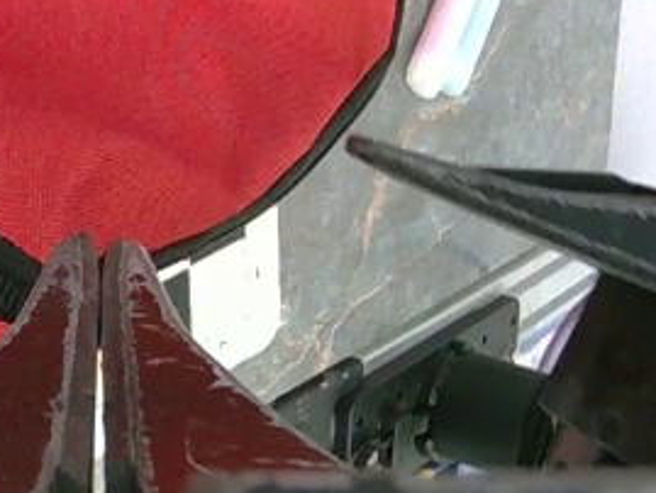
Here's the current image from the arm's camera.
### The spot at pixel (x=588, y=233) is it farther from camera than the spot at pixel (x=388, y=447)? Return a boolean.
false

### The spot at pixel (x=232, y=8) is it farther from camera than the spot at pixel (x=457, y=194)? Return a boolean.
true

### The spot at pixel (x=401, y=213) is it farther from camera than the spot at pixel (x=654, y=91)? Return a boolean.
false

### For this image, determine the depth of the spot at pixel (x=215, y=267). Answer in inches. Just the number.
17.6

